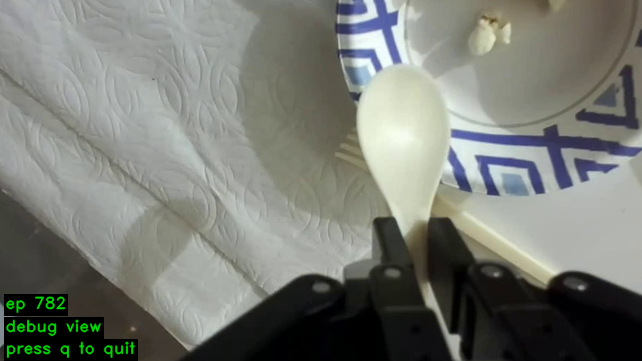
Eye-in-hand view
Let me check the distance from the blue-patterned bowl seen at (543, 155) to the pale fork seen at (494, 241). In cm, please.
7
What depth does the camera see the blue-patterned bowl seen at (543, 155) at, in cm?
23
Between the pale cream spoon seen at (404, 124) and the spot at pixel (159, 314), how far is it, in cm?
31
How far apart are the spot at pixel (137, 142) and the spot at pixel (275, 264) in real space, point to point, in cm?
12
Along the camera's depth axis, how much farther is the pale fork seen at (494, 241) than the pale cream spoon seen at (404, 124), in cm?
10
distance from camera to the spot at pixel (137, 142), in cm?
34
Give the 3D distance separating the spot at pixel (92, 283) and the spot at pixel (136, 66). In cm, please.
149
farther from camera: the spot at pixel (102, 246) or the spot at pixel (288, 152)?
spot at pixel (102, 246)
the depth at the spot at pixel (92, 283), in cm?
161
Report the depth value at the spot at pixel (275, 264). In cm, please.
35
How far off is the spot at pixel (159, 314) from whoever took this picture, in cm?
41
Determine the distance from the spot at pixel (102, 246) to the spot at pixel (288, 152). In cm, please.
19
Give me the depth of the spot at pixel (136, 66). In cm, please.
31
